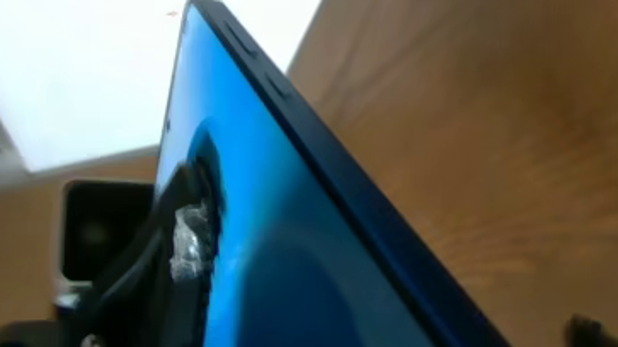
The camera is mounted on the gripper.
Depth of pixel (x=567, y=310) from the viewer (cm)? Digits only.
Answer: 38.3
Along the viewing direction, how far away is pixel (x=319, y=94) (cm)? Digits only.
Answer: 69.5
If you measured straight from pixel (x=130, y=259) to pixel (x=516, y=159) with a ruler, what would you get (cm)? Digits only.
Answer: 32.4
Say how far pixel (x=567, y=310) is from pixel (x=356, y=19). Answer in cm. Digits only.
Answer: 34.5
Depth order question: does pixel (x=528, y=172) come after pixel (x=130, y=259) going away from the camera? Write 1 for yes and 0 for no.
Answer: 1
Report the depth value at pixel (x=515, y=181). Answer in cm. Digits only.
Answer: 40.4
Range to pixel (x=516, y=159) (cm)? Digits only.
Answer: 39.7
